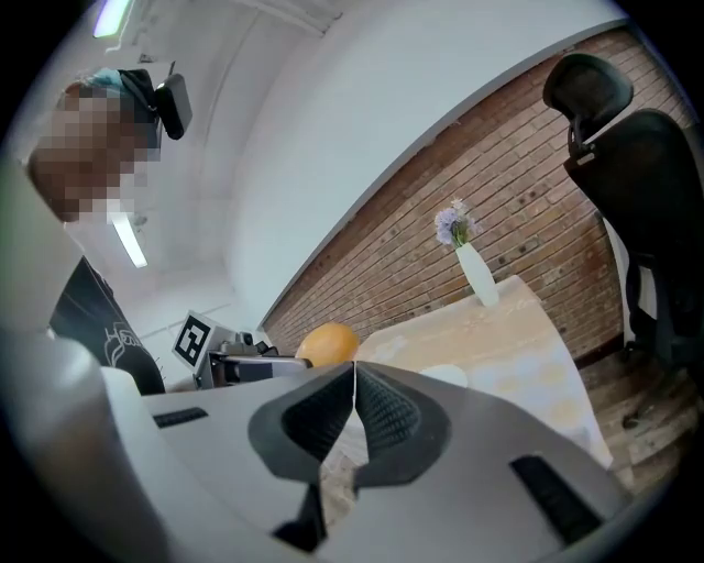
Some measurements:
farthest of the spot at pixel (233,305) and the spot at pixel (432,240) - The spot at pixel (233,305)
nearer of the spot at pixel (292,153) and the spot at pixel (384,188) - The spot at pixel (384,188)
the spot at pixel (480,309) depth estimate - 47 cm
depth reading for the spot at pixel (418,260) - 87 cm
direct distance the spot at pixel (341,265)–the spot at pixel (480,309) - 94 cm
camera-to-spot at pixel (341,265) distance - 124 cm
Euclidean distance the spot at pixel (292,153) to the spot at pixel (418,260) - 119 cm
